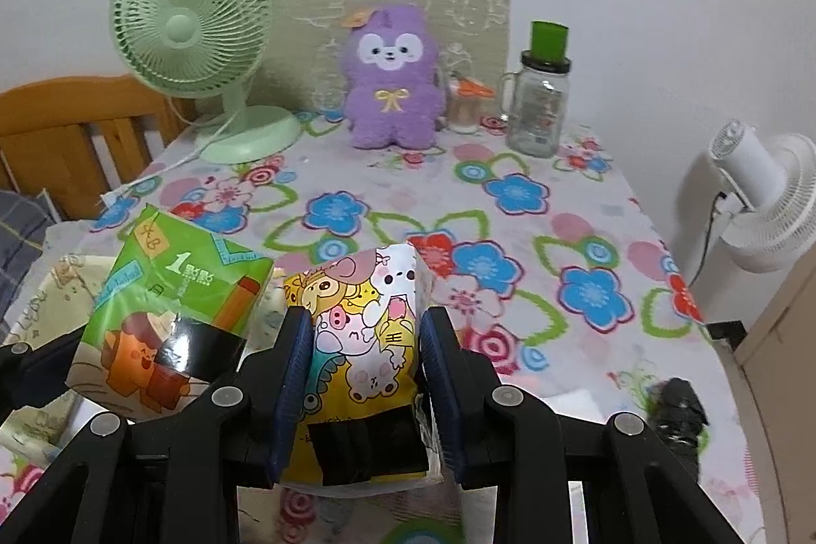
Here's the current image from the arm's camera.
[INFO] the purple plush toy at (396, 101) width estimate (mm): 122
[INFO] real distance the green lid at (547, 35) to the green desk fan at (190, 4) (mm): 440
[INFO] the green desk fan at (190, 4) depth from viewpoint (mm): 391
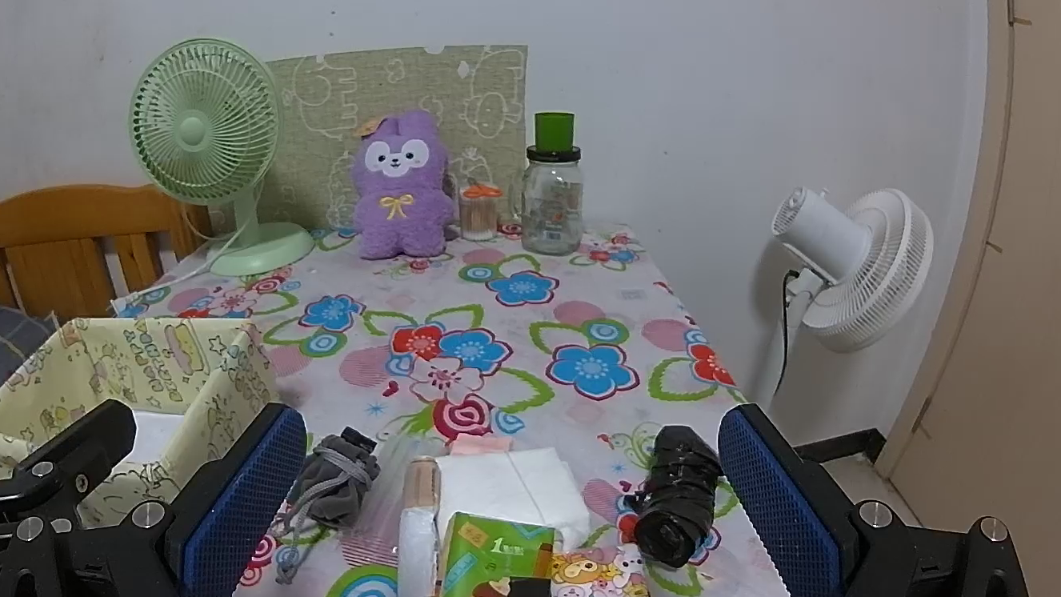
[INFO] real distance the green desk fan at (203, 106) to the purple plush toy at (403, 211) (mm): 300
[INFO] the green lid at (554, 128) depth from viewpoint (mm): 613
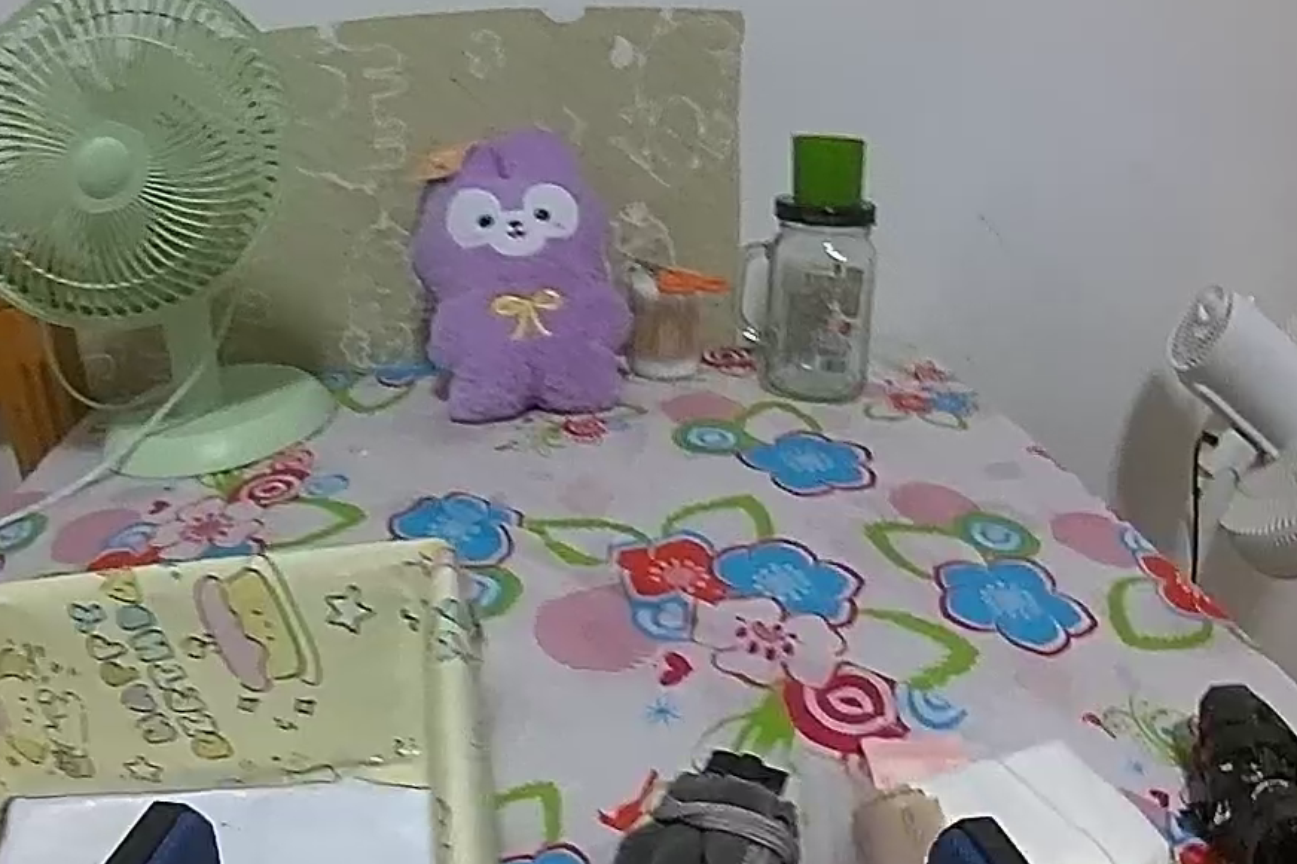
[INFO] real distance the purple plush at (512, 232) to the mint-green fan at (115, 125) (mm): 278
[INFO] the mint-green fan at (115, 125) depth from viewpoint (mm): 413
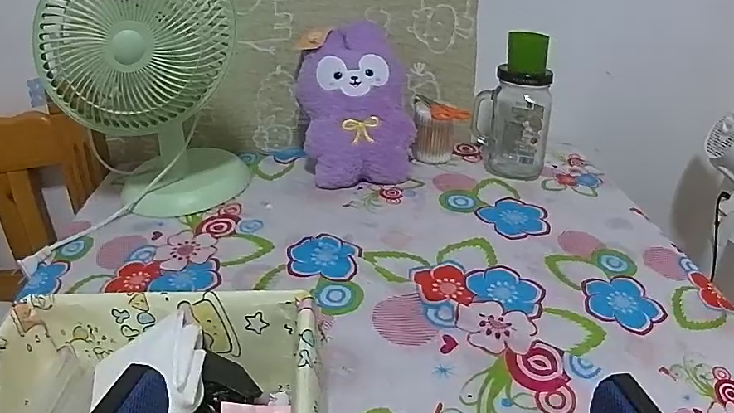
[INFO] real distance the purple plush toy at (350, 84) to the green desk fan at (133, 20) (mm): 278
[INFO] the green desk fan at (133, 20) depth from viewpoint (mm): 418
